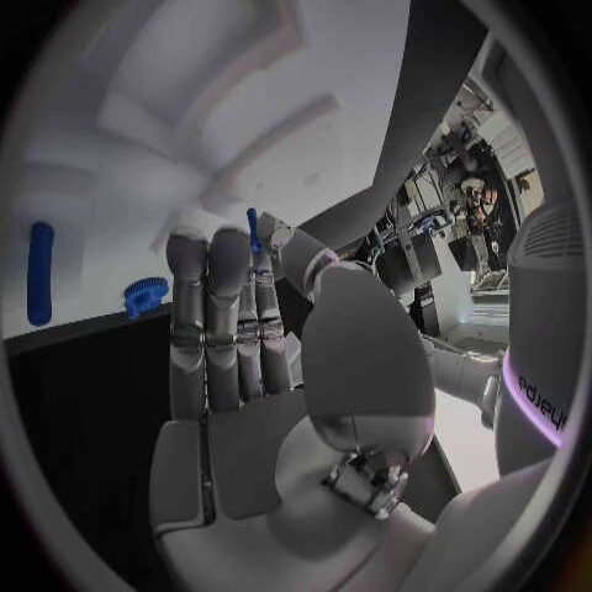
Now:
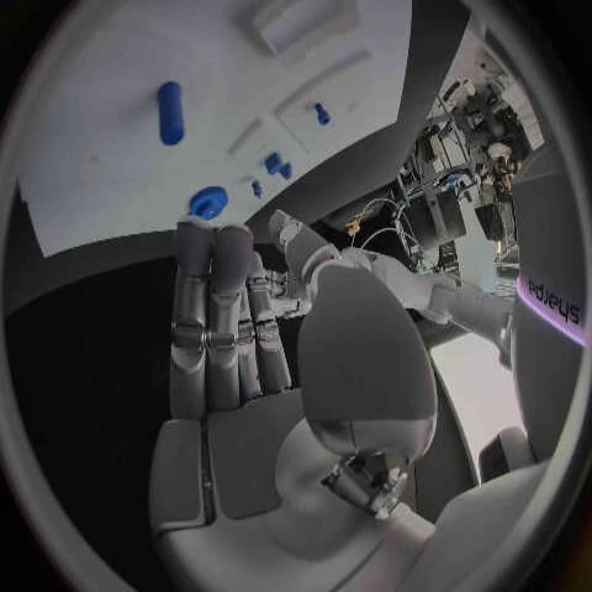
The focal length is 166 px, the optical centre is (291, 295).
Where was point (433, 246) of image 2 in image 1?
[409, 289]
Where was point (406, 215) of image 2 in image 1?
[381, 261]
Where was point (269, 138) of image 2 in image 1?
[199, 229]
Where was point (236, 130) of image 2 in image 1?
[150, 229]
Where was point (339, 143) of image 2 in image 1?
[300, 216]
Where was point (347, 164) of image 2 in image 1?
[313, 231]
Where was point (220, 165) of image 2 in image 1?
[146, 262]
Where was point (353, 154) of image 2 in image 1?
[319, 222]
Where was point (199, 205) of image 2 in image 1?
[134, 297]
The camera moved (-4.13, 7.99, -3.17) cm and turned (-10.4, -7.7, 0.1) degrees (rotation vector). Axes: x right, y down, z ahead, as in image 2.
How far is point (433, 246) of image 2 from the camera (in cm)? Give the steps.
Match in image 1: (409, 289)
Lens distortion: too large to triangulate
Depth by eye ≈ 99.6 cm
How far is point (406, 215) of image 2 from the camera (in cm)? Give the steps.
Match in image 1: (381, 261)
Lens distortion: too large to triangulate
Depth by eye ≈ 106.6 cm
